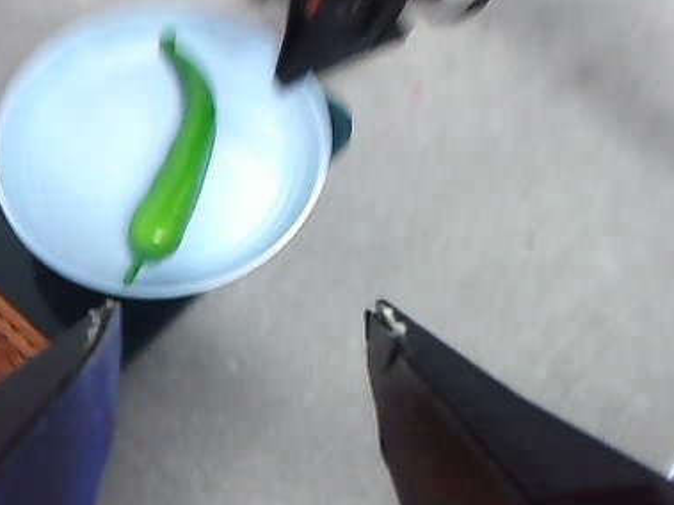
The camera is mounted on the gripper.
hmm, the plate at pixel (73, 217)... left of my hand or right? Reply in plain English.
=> left
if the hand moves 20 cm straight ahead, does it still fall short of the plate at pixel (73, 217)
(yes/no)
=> Yes.
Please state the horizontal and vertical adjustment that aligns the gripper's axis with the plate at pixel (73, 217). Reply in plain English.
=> Shift 10.3 cm to the left and 12.6 cm down.
